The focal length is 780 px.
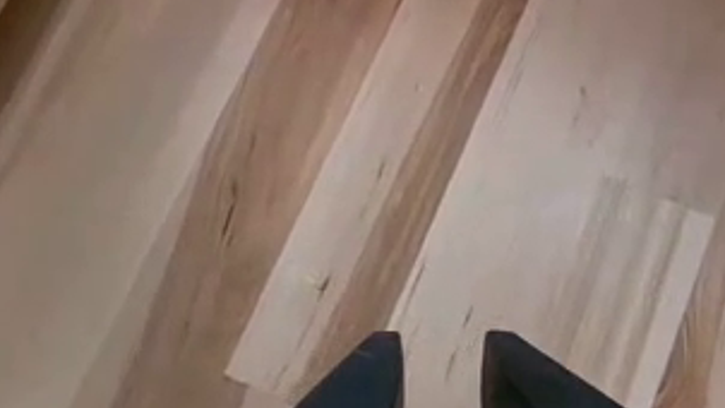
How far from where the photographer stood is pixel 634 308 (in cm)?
25.2

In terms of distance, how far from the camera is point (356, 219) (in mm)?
272

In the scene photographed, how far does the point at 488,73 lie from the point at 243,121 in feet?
0.30

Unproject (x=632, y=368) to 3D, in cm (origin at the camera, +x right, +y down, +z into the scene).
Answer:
(8.7, 5.3, 24.7)

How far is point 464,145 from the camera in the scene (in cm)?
27.7

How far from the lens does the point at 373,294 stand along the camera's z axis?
26.3 centimetres

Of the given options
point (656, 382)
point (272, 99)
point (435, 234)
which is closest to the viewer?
point (656, 382)

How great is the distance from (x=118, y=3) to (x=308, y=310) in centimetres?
14.7

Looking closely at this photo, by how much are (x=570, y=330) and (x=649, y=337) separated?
2.5cm

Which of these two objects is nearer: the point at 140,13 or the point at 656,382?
the point at 656,382

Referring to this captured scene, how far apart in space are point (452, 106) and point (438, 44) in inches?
1.03

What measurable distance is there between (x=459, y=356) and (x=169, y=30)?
0.17 metres

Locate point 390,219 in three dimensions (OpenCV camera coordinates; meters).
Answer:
(0.010, 0.006, 0.271)

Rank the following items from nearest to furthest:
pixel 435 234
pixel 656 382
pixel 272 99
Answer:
pixel 656 382 → pixel 435 234 → pixel 272 99

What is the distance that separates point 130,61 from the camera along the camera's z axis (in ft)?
0.99

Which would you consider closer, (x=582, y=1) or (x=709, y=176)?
(x=709, y=176)

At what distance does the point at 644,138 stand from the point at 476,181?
0.06 m

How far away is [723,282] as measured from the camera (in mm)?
252

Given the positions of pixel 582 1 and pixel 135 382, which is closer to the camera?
pixel 135 382

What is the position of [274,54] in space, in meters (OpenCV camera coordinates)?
(-0.033, -0.056, 0.296)

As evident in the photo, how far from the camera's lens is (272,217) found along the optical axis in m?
0.28

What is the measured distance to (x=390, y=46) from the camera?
0.959 feet

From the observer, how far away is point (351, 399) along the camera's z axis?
8.1cm
